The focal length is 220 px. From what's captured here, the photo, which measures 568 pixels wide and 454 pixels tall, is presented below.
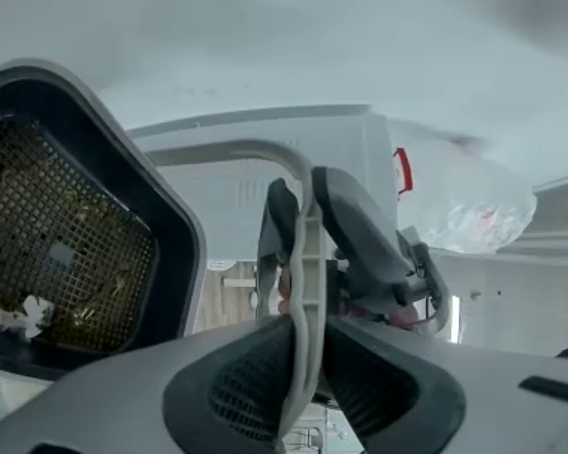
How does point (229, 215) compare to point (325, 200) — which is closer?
point (325, 200)

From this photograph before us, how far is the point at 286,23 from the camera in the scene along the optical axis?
20.8 centimetres

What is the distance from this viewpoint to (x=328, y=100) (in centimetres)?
37.3

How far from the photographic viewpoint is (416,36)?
205mm

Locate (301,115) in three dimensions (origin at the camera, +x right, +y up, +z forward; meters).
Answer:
(0.031, 0.217, 0.408)

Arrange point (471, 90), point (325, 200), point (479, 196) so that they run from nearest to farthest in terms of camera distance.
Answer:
1. point (325, 200)
2. point (471, 90)
3. point (479, 196)

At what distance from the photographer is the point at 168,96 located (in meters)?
0.34

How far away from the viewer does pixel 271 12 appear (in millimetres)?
192

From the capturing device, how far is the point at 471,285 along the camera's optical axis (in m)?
3.04

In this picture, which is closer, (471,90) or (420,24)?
(420,24)

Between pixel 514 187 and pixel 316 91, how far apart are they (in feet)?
1.95

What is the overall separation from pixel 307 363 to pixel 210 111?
0.45 m

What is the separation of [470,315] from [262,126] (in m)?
4.51

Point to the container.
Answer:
(35, 235)

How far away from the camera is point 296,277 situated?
10.8cm

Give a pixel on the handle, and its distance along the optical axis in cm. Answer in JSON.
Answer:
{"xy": [302, 265], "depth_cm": 11.1}

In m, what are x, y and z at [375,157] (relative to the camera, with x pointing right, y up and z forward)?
(0.166, 0.126, 0.377)

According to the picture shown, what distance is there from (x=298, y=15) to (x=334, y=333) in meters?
0.31

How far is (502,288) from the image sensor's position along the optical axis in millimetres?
2416
